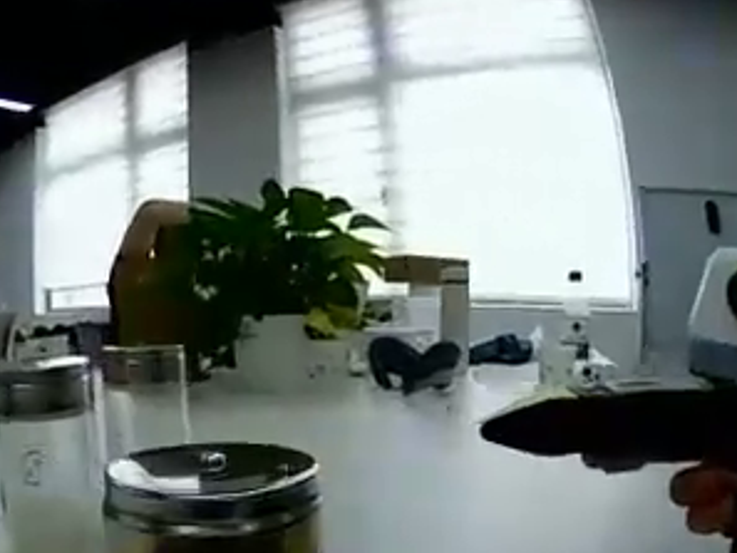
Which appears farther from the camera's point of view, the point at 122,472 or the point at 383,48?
the point at 383,48

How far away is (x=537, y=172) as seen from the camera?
2307 millimetres

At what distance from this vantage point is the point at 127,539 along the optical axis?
0.073 m

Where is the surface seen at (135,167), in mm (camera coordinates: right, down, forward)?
(-1510, -787, 3221)

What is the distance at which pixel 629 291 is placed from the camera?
214.1 centimetres

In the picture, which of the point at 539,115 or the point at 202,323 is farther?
the point at 539,115

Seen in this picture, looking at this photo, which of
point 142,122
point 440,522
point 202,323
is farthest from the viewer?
point 142,122

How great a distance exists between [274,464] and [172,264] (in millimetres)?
855

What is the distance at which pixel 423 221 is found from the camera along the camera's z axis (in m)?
2.505

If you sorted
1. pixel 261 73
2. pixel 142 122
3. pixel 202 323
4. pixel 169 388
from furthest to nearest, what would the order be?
1. pixel 142 122
2. pixel 261 73
3. pixel 202 323
4. pixel 169 388

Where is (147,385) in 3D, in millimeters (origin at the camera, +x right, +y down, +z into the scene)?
(-128, 62, 280)

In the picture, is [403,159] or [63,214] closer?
[403,159]

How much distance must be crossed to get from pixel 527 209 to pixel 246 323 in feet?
5.927

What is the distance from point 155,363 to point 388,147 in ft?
7.898

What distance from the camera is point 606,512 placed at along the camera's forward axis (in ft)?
1.107

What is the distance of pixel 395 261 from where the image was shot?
72.88 inches

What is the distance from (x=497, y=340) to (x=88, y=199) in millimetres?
3254

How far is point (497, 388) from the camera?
91.6 centimetres

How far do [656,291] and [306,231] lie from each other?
154.0cm

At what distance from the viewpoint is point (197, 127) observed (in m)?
2.962

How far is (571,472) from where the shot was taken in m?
0.433

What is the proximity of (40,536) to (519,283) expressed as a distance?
7.581 feet

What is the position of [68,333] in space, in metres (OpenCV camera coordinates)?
(-1.749, 0.293, 2.687)
